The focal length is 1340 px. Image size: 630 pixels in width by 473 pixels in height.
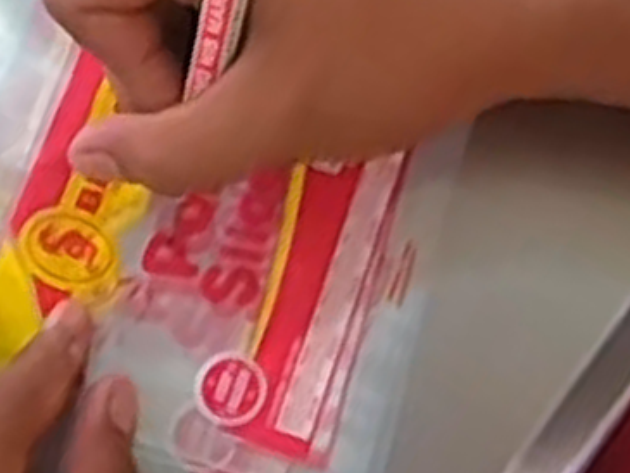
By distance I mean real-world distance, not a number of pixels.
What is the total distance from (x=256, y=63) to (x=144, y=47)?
0.033 meters

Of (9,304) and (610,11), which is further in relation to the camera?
(9,304)

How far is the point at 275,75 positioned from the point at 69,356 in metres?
0.104

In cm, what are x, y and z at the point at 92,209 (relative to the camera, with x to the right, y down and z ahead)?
(-7.0, -0.8, 41.9)

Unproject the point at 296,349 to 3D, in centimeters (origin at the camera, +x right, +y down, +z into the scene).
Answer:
(-0.6, 3.5, 41.3)

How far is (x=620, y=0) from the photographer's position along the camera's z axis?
14.26 inches

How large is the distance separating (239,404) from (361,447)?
0.039m

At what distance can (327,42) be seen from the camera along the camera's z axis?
0.355 m

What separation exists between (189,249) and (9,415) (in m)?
0.082

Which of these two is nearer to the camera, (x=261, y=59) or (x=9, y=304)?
(x=261, y=59)

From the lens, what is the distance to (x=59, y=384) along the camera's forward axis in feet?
1.254

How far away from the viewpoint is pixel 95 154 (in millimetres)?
376

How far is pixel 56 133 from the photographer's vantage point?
16.74 inches

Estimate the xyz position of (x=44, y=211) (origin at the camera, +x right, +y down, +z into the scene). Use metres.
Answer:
(-0.085, -0.008, 0.417)

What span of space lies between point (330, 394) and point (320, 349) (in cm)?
1.4

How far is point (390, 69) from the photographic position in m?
0.361

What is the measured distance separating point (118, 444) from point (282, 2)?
13.4 cm

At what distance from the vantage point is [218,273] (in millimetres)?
416

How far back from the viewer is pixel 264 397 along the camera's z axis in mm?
409

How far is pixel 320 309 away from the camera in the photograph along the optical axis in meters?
0.416
